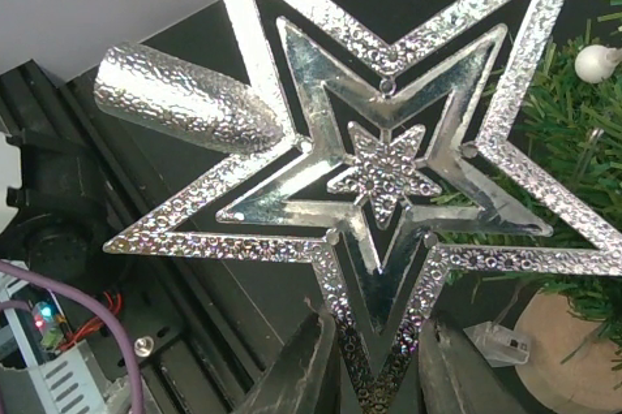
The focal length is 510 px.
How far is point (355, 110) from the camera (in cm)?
8.1
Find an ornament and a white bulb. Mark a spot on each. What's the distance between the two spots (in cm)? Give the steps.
Ornament: pixel (387, 181), depth ≈ 8.3 cm
White bulb: pixel (596, 61), depth ≈ 20.1 cm
Offset in the image plane ≈ 9.8 cm
Depth offset = 20.1 - 8.3 = 11.8 cm
Distance = √(offset in the image plane² + depth offset²) = √(9.8² + 11.8²) = 15.3 cm
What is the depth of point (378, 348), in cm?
8.8
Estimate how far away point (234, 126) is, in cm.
7.8
